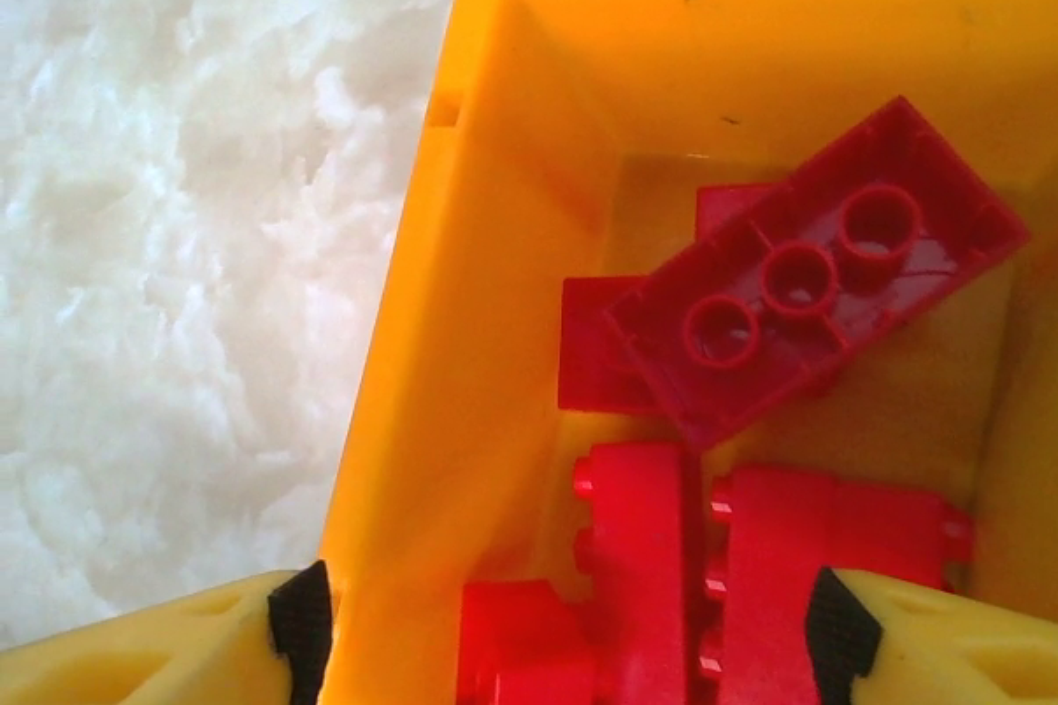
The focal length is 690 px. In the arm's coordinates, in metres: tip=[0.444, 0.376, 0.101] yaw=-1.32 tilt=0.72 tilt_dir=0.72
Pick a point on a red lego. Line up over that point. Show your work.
Red lego: at (883, 223)
Where the gripper would land: (659, 557)
Gap right in the image ≈ 0.046 m
Gap up in the image ≈ 0.058 m
Image right, in the arm's axes = (cos(yaw), sin(yaw)) = (cos(-1.32), sin(-1.32)) = (0.248, -0.969)
Image up, in the arm's axes = (-sin(yaw), cos(yaw)) = (0.969, 0.248)
Move = gap right × image right + gap up × image up = 0.046 × (0.248, -0.969) + 0.058 × (0.969, 0.248) = (0.068, -0.030) m
Target = tip + move = (0.444, 0.376) + (0.068, -0.030) = (0.512, 0.346) m
Distance to move = √(0.068² + (-0.030)²) = 0.074 m
Lined up before moving (within 0.02 m)? 0.074 ≥ 0.02, so no
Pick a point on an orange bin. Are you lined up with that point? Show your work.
Orange bin: at (629, 65)
Where the gripper would land: (659, 557)
Gap right in the image ≈ 0.000 m
Gap up in the image ≈ 0.103 m
Image right, in the arm's axes = (cos(yaw), sin(yaw)) = (cos(-1.32), sin(-1.32)) = (0.248, -0.969)
Image up, in the arm's axes = (-sin(yaw), cos(yaw)) = (0.969, 0.248)
Move = gap right × image right + gap up × image up = 0.000 × (0.248, -0.969) + 0.103 × (0.969, 0.248) = (0.100, 0.026) m
Target = tip + move = (0.444, 0.376) + (0.100, 0.026) = (0.544, 0.402) m
Distance to move = √(0.100² + 0.026²) = 0.103 m
Lined up (within 0.02 m)? 0.103 ≥ 0.02, so no
